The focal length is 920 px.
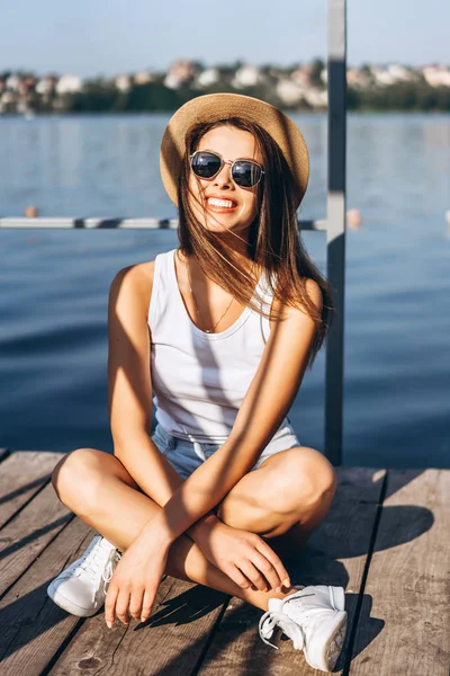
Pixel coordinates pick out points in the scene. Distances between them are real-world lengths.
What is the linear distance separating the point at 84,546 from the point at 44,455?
612mm

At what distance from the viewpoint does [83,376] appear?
595cm

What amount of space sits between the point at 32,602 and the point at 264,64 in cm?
1438

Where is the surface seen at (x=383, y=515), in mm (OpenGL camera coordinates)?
(383, -429, -2232)

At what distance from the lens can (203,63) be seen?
16500 mm

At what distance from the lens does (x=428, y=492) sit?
235cm

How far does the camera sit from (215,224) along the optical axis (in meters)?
1.93

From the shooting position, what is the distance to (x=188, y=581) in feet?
6.32

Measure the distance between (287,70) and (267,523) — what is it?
14.5 meters

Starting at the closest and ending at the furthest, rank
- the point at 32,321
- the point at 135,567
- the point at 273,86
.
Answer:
1. the point at 135,567
2. the point at 32,321
3. the point at 273,86

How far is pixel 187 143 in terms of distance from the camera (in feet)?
6.60

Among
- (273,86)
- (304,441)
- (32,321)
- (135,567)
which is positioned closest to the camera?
(135,567)

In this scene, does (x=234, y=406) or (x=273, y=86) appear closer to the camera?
(x=234, y=406)

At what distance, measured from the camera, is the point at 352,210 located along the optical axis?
15352 mm

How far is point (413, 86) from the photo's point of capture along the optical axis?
638 inches

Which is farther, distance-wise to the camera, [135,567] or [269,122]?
[269,122]

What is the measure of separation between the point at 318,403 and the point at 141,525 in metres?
3.84

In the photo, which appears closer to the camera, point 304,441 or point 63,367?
point 304,441

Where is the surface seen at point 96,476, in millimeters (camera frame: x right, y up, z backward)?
(-257, -274, -1835)

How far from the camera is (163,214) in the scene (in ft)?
45.1

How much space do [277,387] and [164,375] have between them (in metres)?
0.28

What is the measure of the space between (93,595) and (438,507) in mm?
915

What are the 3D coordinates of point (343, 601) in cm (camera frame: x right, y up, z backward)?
(22, -49, -170)
